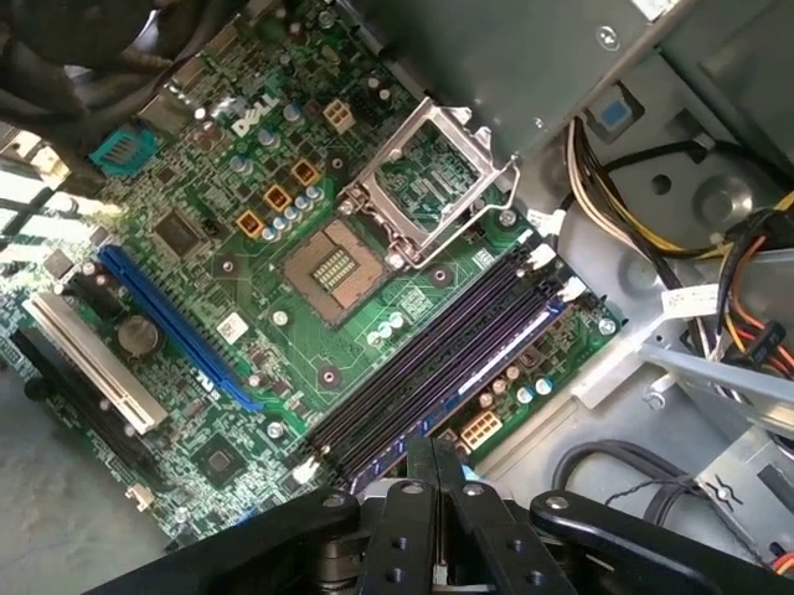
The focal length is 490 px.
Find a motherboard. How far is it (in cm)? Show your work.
Position in the image: (313, 285)
Edges: (116, 477), (471, 130)
Apparent span = sqrt((471 - 116)^2 + (477 - 130)^2) = 496 px
Physical span ≈ 24.9 cm
Depth = focal length * physical span / apparent span = 490 * 24.9 / 496 = 24.6 cm
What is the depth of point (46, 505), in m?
0.22
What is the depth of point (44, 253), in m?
0.25
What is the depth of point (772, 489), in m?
0.20
